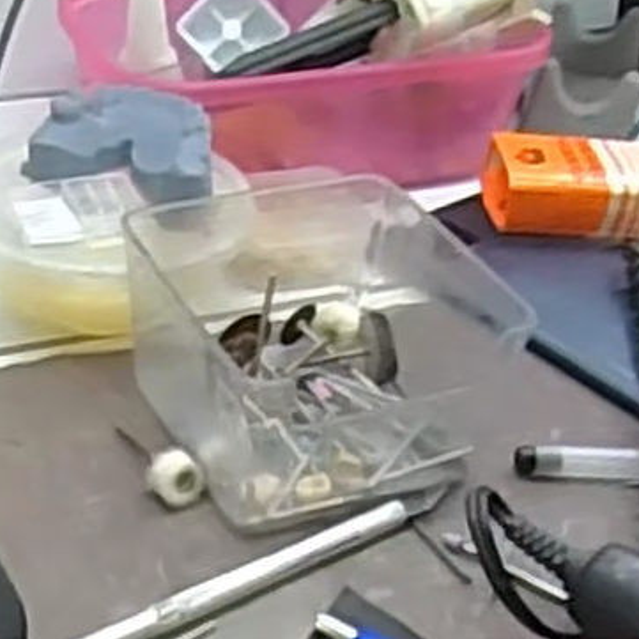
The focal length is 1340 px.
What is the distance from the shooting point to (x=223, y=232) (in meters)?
0.463

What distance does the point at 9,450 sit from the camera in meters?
0.401

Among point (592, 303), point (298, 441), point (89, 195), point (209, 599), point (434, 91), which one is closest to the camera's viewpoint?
point (209, 599)

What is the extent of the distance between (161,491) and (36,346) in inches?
3.46

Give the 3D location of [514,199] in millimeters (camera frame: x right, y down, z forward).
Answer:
(74, -46, 523)

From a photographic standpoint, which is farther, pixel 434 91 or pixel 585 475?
pixel 434 91

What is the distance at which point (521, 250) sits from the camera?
529 millimetres

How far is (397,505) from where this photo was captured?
396mm

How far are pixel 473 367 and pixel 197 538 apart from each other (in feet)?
0.433

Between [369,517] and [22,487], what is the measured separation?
102 millimetres

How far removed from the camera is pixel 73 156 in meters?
0.465

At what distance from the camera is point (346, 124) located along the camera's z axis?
0.554 meters

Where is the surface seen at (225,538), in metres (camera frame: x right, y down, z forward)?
(-0.027, 0.064, 0.387)

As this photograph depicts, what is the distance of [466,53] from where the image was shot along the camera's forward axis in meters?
0.548

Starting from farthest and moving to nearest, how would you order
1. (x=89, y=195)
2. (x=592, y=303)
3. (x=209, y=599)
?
1. (x=592, y=303)
2. (x=89, y=195)
3. (x=209, y=599)

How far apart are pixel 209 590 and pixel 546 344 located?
177 millimetres

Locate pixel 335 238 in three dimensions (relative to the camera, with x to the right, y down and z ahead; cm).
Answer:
(0.6, -3.1, 51.1)

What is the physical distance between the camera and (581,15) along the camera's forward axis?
0.690 m

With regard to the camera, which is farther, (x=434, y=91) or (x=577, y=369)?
(x=434, y=91)

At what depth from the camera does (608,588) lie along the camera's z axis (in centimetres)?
35.1

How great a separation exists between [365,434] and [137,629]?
0.343 ft

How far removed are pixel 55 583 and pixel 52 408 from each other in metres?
0.080
